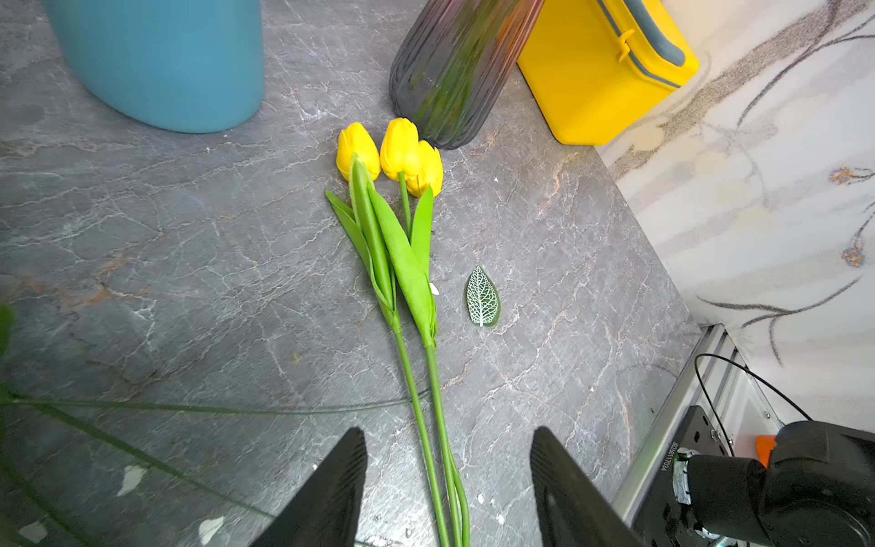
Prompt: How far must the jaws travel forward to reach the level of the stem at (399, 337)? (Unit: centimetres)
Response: 10.9

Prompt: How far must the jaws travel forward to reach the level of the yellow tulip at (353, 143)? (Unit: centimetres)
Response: 18.2

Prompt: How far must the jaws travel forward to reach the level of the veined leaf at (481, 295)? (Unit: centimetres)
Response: 17.6

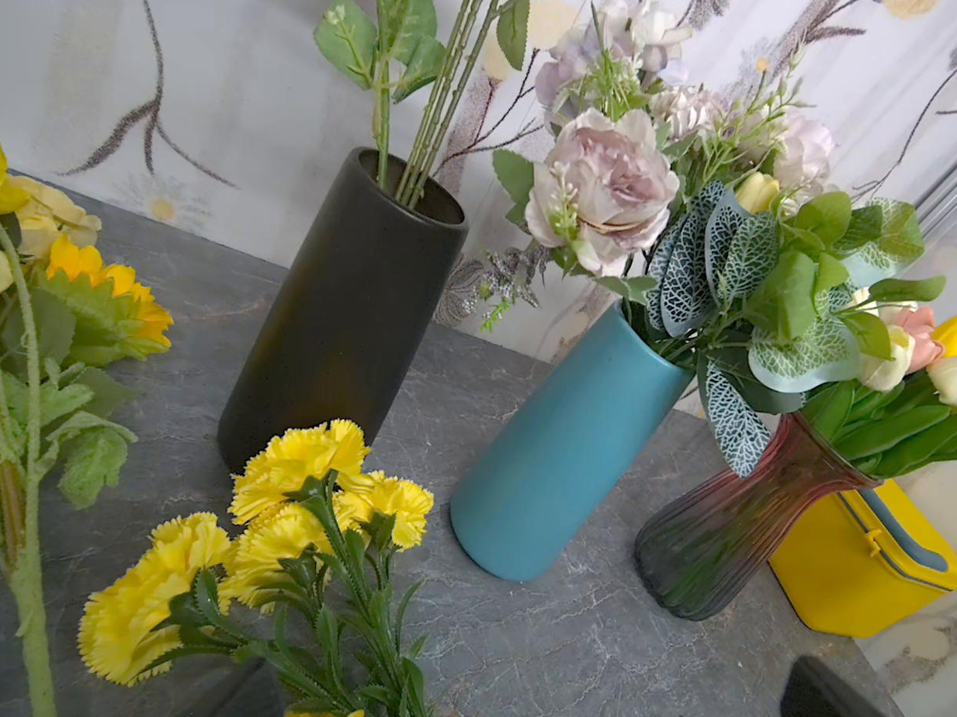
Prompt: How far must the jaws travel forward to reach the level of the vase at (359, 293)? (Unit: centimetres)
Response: 20.2

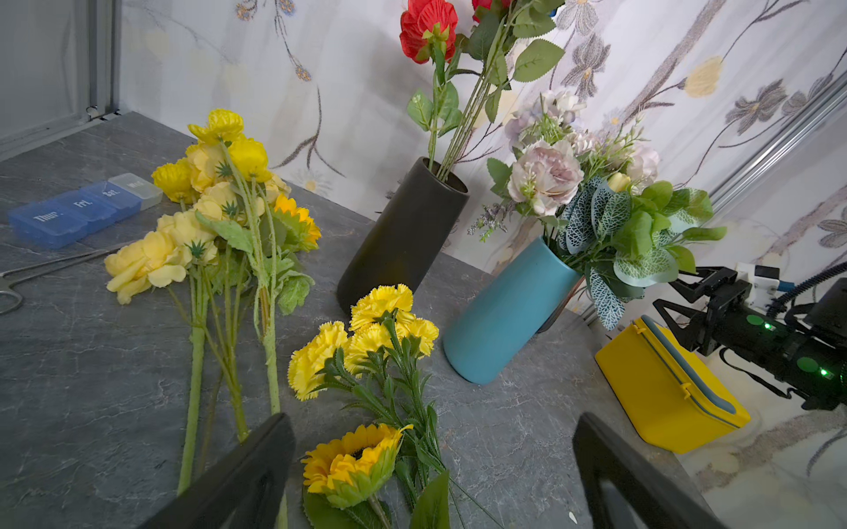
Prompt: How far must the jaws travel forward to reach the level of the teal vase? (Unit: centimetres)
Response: 24.6

